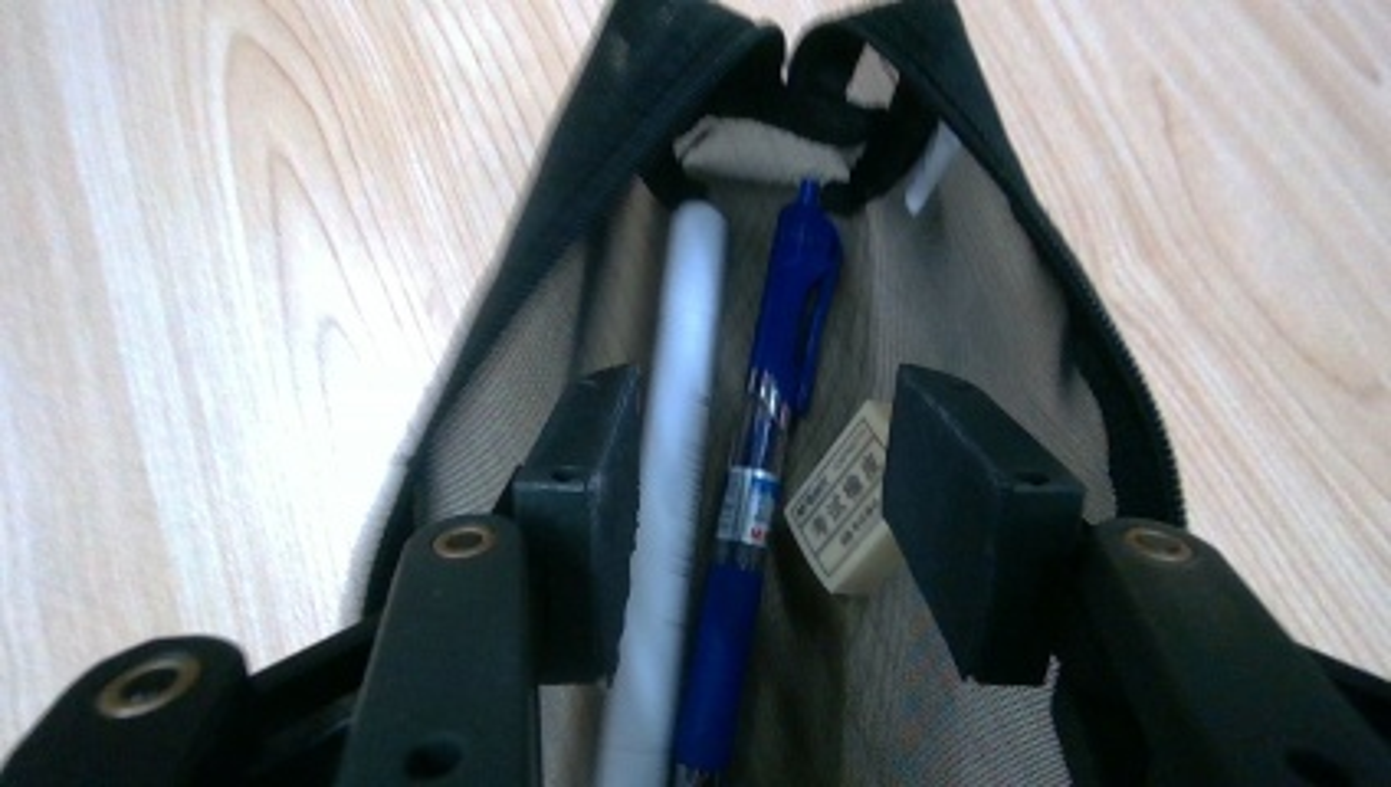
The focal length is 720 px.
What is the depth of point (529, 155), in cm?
18.3
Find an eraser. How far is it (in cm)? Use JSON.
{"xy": [841, 496], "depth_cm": 14.4}
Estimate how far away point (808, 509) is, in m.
0.15
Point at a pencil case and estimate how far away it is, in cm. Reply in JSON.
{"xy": [526, 296], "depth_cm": 9.5}
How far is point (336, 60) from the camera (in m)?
0.19
